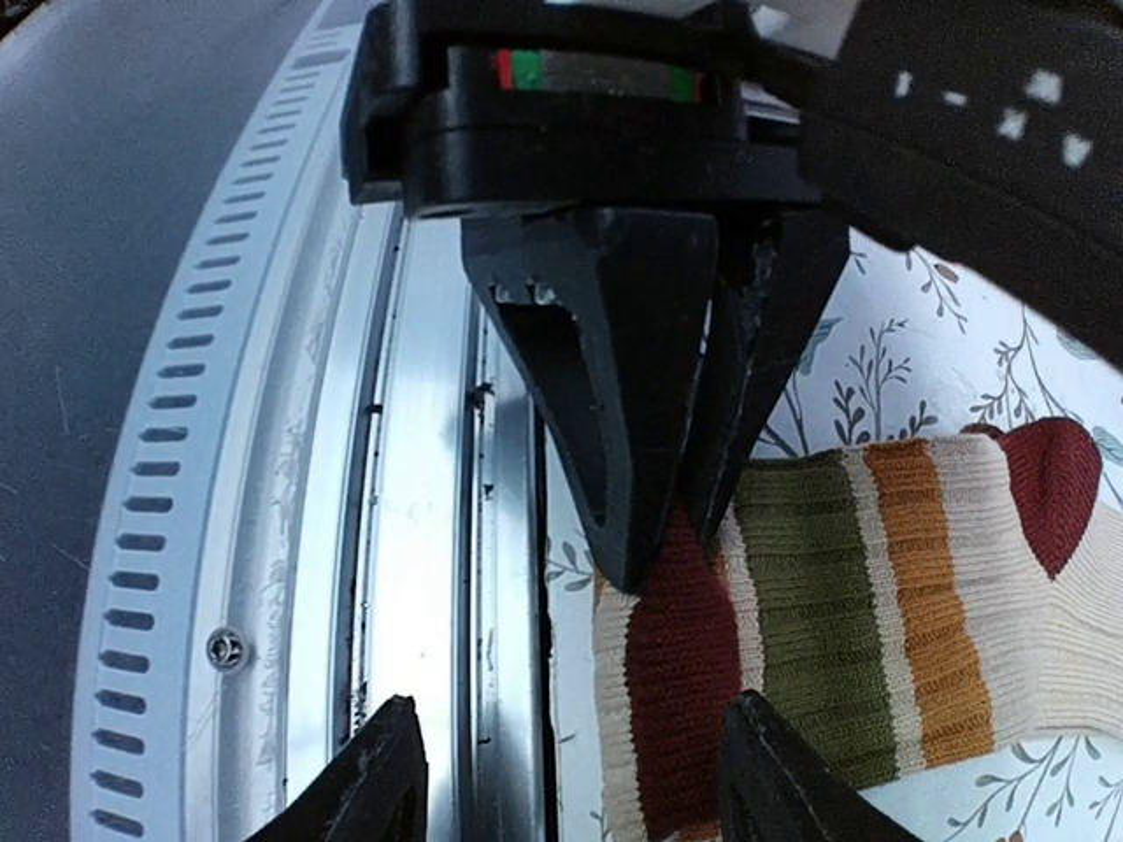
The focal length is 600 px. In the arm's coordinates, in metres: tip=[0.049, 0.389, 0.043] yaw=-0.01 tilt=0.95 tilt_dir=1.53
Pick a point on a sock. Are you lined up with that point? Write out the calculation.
Sock: pixel (844, 597)
Going straight down, the gripper lands at: (566, 721)
Error right in the image ≈ 0.064 m
Error up in the image ≈ 0.023 m
Image right, in the arm's axes = (cos(yaw), sin(yaw)) = (cos(-0.01), sin(-0.01)) = (1.000, -0.010)
Image up, in the arm's axes = (-sin(yaw), cos(yaw)) = (0.010, 1.000)
Move = error right · image right + error up · image up = 0.064 · (1.000, -0.010) + 0.023 · (0.010, 1.000) = (0.064, 0.022) m
Goal = tip + move = (0.049, 0.389) + (0.064, 0.022) = (0.113, 0.411) m
Distance to move = √(0.064² + 0.022²) = 0.068 m
Lined up (within 0.02 m)? 0.068 ≥ 0.02, so no
